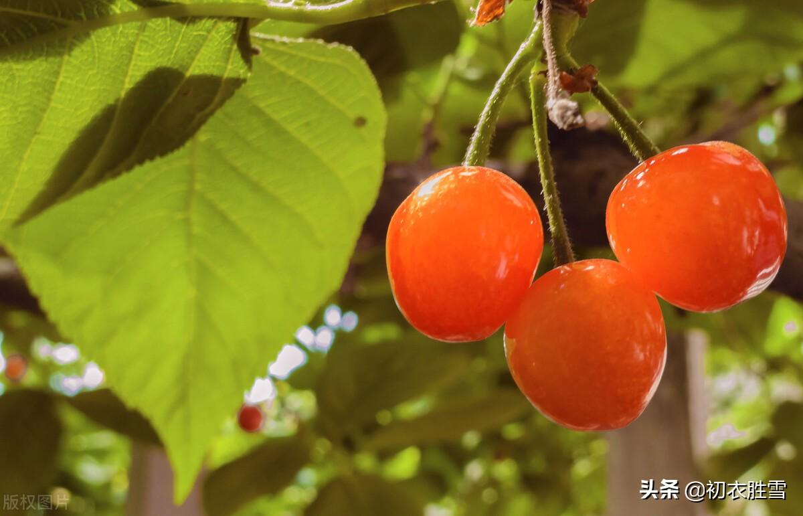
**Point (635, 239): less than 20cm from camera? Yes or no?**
yes

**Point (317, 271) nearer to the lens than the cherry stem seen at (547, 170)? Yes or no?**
no

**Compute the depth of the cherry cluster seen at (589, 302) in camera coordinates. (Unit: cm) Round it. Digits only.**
12

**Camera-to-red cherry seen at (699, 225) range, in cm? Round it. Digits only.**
11

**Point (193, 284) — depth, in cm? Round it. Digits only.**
16

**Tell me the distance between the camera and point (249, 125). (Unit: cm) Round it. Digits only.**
16

